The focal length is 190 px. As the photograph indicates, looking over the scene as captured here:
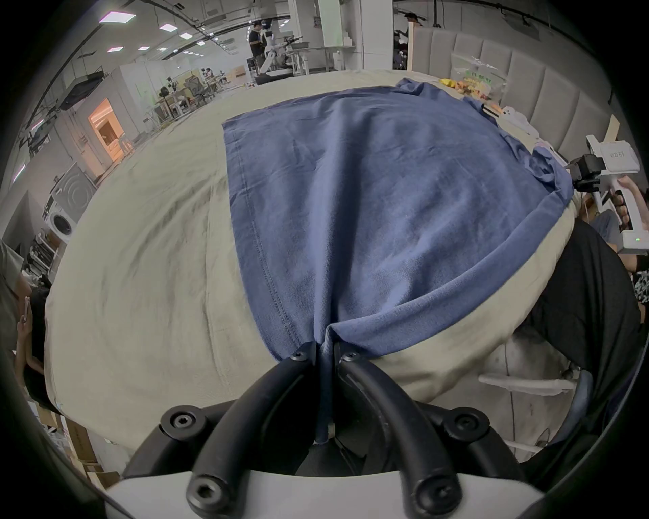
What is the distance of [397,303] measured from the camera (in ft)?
0.367

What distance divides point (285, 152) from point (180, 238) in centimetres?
14.9

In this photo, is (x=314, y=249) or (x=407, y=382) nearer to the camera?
(x=407, y=382)

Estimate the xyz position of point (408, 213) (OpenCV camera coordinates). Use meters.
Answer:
(0.069, -0.039, 0.147)

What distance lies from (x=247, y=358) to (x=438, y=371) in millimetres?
123

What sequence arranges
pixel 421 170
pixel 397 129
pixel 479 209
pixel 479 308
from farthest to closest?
pixel 397 129
pixel 421 170
pixel 479 209
pixel 479 308

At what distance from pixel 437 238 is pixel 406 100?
40.2 centimetres

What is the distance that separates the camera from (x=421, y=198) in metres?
0.154

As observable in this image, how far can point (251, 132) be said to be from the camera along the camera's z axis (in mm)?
252

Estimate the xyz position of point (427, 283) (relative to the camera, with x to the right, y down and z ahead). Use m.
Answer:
(0.069, 0.016, 0.118)

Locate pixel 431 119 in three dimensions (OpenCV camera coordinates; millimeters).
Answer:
(187, -248, 245)

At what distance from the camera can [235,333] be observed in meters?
0.112

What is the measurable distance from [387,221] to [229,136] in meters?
0.308

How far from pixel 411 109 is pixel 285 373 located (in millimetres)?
438

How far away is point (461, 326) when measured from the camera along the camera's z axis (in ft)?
0.354

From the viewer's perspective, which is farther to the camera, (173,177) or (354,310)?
(173,177)

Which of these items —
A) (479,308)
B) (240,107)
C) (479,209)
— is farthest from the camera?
(240,107)

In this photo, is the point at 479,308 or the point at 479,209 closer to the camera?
the point at 479,308

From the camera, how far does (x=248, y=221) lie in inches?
5.99

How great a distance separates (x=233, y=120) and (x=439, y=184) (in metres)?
0.408

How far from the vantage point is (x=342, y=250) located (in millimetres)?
132

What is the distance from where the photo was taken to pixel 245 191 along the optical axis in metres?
0.172

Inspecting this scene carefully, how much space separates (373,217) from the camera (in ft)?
0.483
